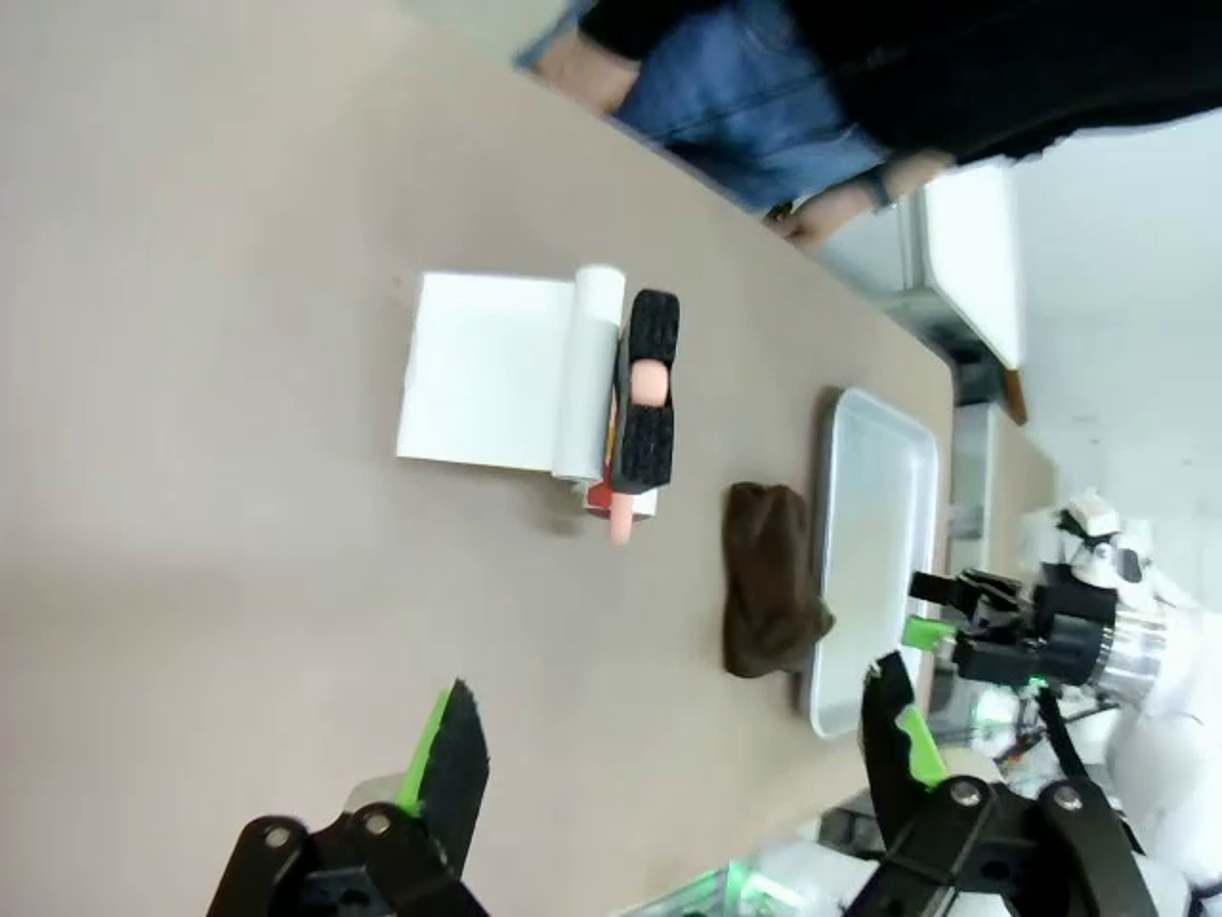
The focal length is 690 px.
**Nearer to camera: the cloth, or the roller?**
Looks like the roller.

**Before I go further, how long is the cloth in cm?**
It's about 15.5cm long.

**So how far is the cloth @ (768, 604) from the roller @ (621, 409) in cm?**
Somewhere around 32.4cm.

